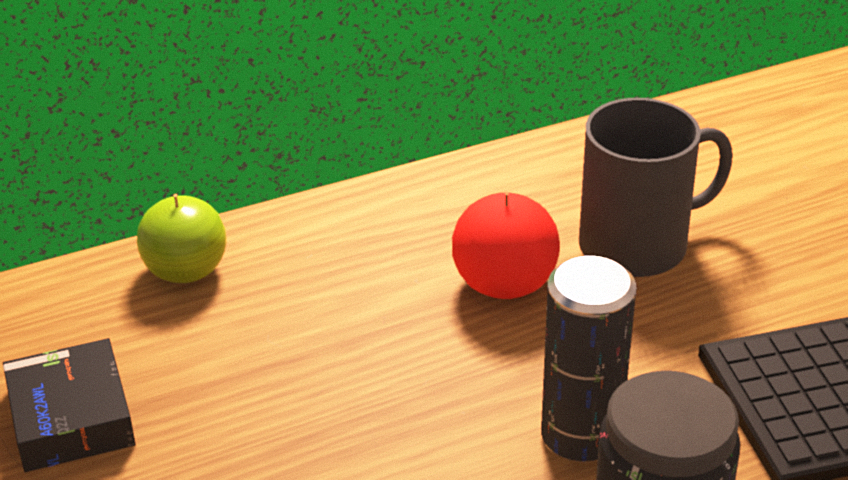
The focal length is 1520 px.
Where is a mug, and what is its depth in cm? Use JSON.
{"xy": [644, 193], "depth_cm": 107.8}
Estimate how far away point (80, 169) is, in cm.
153.0
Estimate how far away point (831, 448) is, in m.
0.96
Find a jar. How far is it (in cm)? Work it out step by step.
Position in the image: (669, 430)
Opposite edges: (601, 425), (737, 425)
Span in pixels = 737 − 601 = 136 px
Actual span ≈ 7.4 cm
Depth = focal length × actual span / span in pixels = 1520 × 7.4 / 136 = 82.7 cm
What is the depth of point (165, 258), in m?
1.09
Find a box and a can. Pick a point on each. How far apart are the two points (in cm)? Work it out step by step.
Box: pixel (68, 405), depth ≈ 98.9 cm
Can: pixel (584, 352), depth ≈ 91.6 cm
Offset in the image plane ≈ 33.0 cm
Depth offset = 98.9 − 91.6 = 7.3 cm
Straight-line distance = √(offset in the image plane² + depth offset²) = √(33.0² + 7.3²) = 33.8 cm
